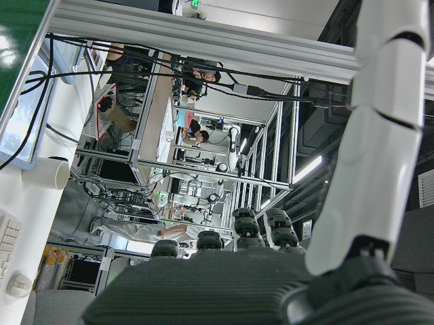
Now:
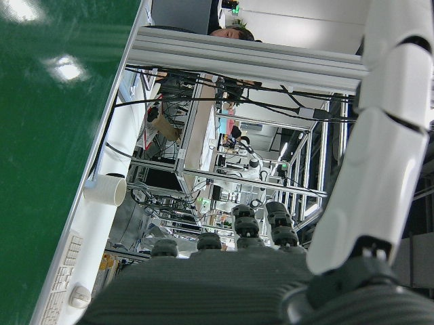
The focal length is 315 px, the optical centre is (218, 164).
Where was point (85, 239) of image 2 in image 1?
[24, 225]
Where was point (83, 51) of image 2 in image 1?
out of view
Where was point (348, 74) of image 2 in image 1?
[278, 52]
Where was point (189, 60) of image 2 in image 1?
[124, 32]
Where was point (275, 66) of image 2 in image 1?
[210, 42]
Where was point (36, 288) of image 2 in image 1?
out of view
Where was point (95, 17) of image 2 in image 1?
out of view
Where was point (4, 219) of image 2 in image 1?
out of view
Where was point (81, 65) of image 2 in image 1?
out of view
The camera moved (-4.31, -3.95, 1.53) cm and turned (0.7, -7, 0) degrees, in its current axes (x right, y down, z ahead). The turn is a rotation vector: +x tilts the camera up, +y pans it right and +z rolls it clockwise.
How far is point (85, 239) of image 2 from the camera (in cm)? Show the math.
Match in image 1: (24, 225)
Lens distortion: small
With the camera's turn undone = (24, 225) rotated by (-0.7, 7, 0) degrees = (73, 225)
Disparity in y = 225 - 239 = -14 px
Pixels from centre = 225 - 164 = 61 px
Depth = (focal length * move down - pixels from centre * move ahead) / disparity = (315 * (-3.95) - 61 * 1.53) / (-14) = (-1244.25 - 93.33) / (-14) = -1337.58 / (-14) = 95.5 cm
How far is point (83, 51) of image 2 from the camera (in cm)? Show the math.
Match in image 1: out of view, so can't triangulate
Depth by eye ~ 27.2 cm
